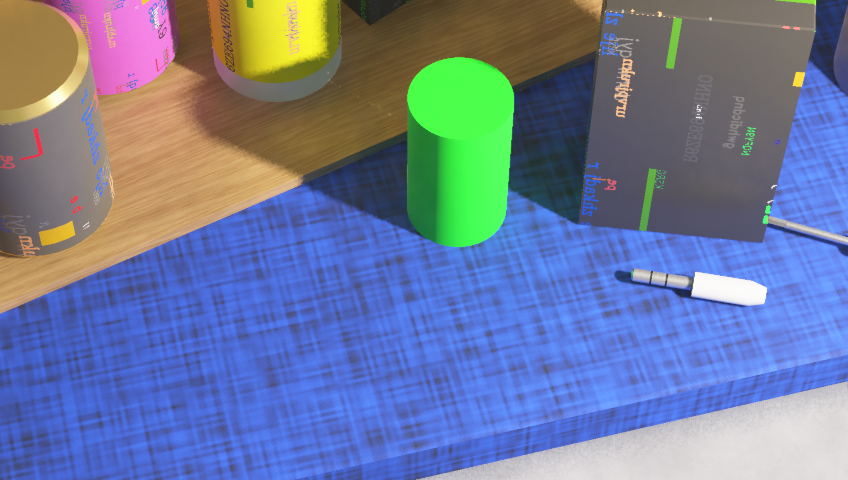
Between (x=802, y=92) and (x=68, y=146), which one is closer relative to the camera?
(x=68, y=146)

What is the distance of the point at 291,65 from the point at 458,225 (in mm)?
122

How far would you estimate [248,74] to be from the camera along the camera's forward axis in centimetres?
102.1

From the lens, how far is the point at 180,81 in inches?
41.04

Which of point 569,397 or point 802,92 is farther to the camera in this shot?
point 802,92

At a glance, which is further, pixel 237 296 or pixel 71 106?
pixel 237 296

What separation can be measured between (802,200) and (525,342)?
0.541 ft

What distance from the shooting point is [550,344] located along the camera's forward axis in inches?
37.73

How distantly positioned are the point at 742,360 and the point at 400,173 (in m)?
0.196

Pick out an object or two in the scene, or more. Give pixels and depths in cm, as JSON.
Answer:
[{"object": "cylinder", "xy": [458, 151], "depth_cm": 93.0}]

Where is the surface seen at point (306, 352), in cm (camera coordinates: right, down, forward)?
(-5.6, 5.3, 95.4)

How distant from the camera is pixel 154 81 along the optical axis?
1.042m

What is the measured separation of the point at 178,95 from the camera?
3.402 feet

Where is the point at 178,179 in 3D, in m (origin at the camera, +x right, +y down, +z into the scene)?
(-0.122, -0.030, 1.005)

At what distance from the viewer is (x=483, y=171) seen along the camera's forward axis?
3.104 ft

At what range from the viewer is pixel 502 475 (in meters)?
1.636

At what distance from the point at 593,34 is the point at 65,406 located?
34.1 cm

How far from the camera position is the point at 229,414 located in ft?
3.064
